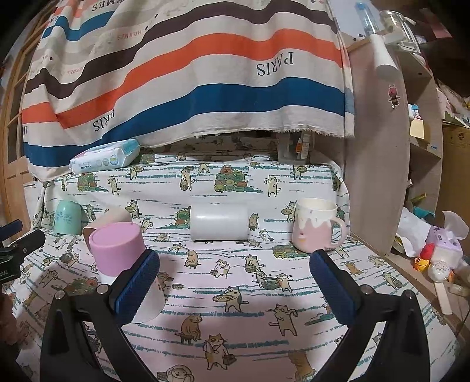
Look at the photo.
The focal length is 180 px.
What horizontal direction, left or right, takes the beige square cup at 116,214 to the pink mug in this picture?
Right
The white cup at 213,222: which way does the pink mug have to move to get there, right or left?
Left
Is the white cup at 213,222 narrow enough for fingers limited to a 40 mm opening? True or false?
False
